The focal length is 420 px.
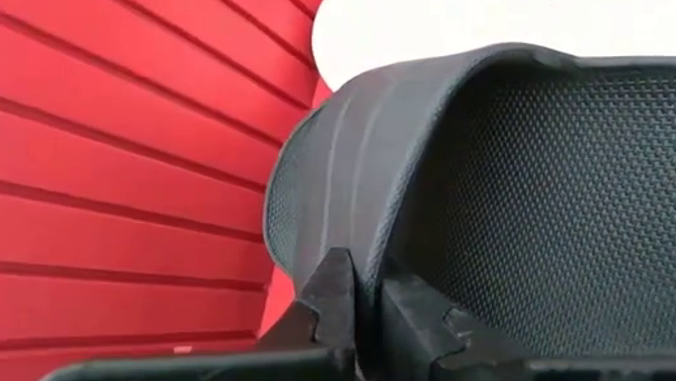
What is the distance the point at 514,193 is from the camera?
13.0 cm

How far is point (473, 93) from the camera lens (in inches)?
4.96

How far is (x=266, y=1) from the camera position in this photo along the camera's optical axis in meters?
0.269

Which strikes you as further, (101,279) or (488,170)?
(101,279)

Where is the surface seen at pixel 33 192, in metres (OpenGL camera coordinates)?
(-0.130, -0.001, -0.174)

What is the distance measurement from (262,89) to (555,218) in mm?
198

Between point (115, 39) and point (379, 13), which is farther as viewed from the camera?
point (379, 13)

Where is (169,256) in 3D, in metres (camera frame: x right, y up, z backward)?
(-0.092, -0.036, -0.227)

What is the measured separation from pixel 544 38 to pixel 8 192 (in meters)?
0.243

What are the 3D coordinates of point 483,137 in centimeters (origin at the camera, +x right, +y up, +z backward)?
(4.4, 1.6, -13.0)

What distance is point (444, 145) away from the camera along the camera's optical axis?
133 mm

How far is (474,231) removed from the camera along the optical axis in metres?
0.135

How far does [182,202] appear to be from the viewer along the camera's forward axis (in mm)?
230

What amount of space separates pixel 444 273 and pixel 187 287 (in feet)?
0.522

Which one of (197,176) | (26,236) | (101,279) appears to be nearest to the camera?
(26,236)

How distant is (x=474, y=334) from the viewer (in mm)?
64

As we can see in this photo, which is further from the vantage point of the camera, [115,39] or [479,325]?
[115,39]

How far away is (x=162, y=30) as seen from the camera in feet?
0.709

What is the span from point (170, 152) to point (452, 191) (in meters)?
0.156

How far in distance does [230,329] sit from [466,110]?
0.205 meters

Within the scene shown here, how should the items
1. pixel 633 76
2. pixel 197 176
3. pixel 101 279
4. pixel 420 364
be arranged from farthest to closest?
pixel 197 176 > pixel 101 279 > pixel 633 76 > pixel 420 364

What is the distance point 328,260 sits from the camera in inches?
3.86

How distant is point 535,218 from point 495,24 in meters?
0.126
